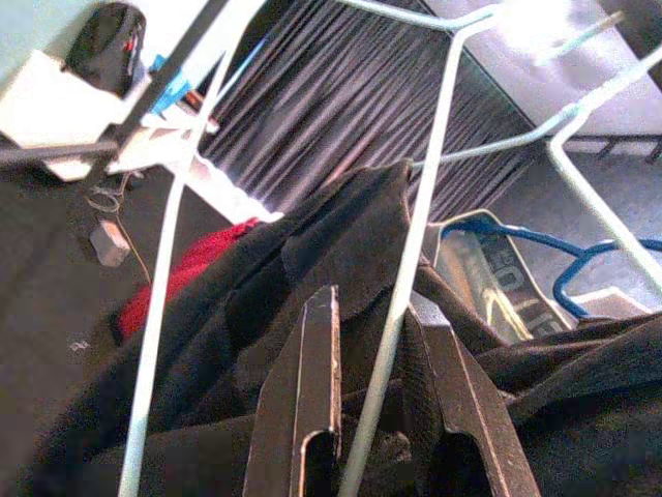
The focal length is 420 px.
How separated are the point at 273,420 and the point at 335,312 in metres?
0.03

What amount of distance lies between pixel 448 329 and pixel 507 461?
2.7 centimetres

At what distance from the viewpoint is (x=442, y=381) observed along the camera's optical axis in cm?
7.2

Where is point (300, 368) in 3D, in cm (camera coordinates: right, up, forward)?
(-0.5, -2.3, 7.6)

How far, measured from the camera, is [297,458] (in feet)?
0.20

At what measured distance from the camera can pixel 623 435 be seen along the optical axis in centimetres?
8.1

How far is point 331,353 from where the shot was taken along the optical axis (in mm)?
78

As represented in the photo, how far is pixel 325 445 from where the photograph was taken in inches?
2.55

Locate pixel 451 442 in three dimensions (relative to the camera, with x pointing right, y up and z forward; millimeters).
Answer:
(19, -31, 65)

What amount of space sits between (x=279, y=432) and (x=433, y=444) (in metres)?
0.03

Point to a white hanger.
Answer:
(408, 269)

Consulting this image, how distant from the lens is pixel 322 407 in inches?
2.67

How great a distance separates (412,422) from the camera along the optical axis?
0.08 m

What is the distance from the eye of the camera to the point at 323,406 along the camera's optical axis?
2.68 inches

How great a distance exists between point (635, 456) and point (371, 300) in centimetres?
6.9
